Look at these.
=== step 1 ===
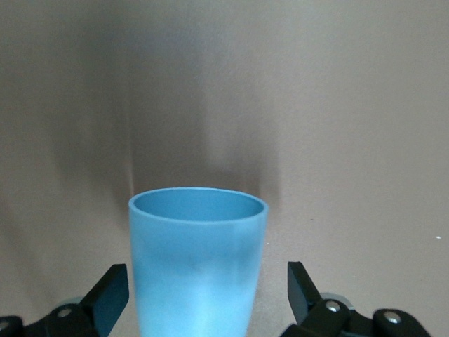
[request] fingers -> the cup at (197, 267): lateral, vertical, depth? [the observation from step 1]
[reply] 0.1in left, then 0.8in up, then 1.5in back
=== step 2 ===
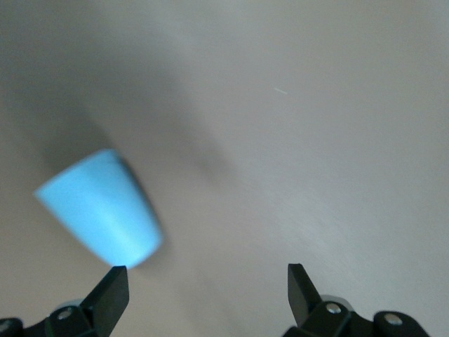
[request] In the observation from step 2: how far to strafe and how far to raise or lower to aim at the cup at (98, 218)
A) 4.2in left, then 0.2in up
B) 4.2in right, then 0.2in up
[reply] A) 4.2in left, then 0.2in up
